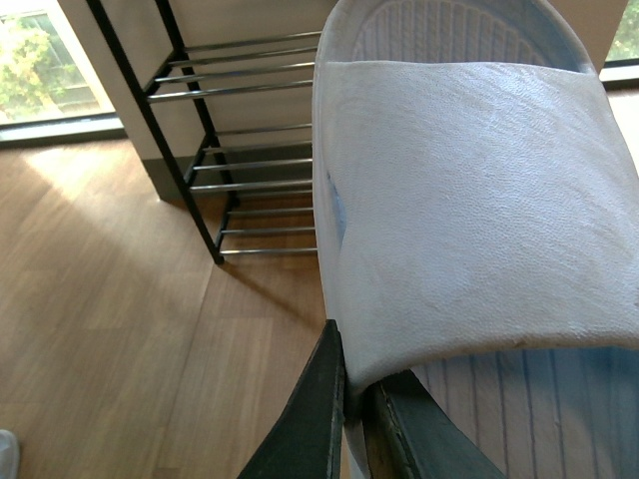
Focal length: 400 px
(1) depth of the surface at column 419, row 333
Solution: That's 6.7 cm.
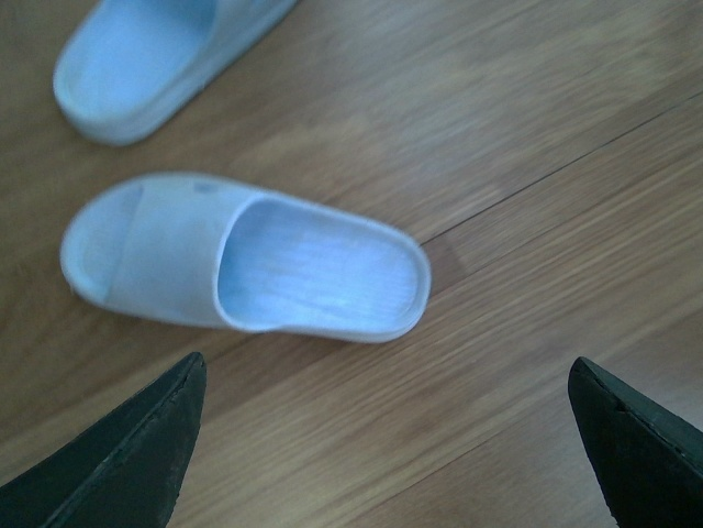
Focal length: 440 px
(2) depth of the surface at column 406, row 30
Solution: That's 34.4 cm.
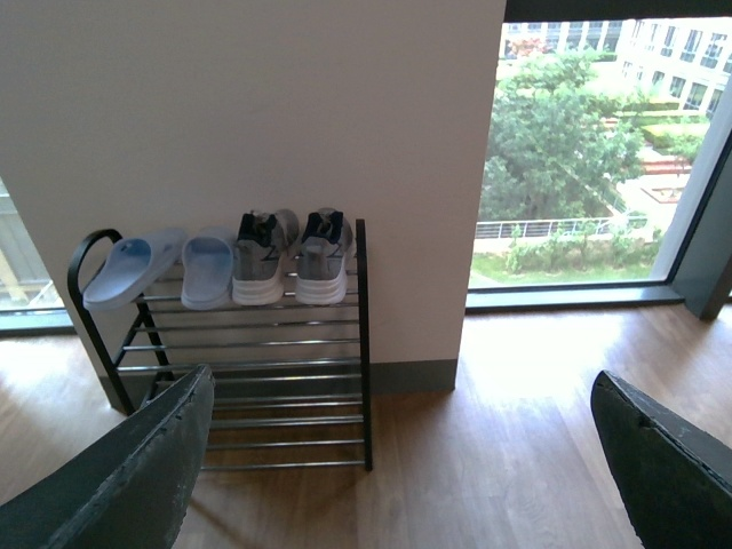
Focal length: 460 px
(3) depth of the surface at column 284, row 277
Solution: That's 80.5 cm.
